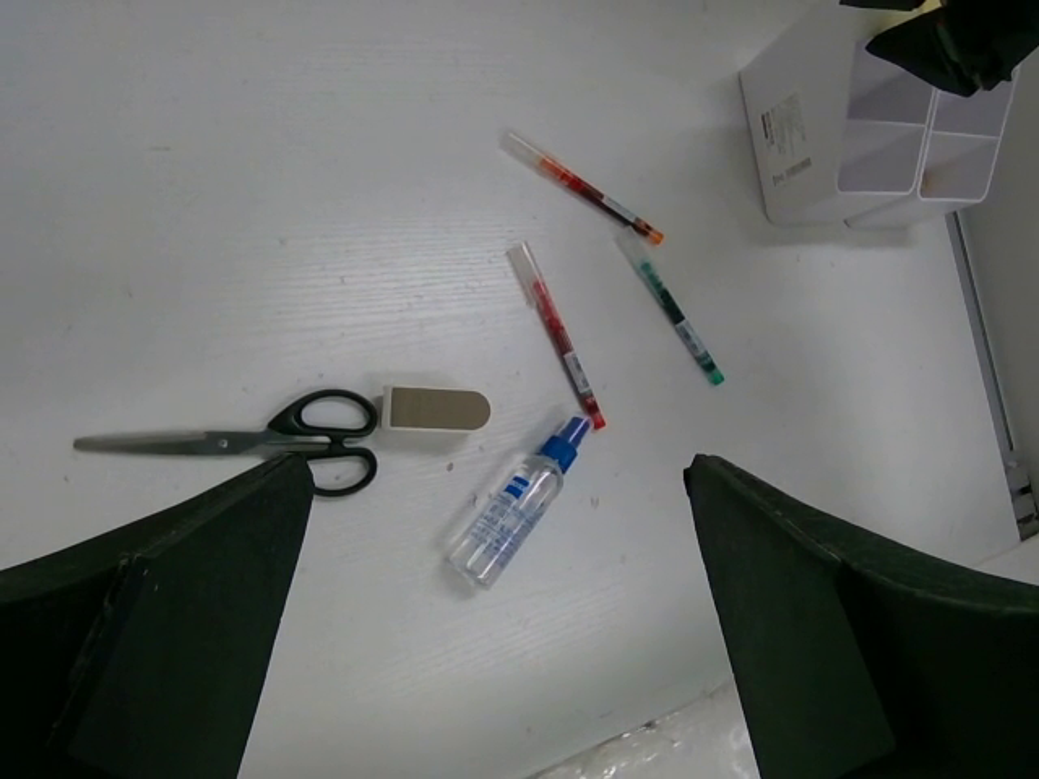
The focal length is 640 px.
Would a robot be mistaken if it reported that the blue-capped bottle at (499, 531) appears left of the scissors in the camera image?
yes
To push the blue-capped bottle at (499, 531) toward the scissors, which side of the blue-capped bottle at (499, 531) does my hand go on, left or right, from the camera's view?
right
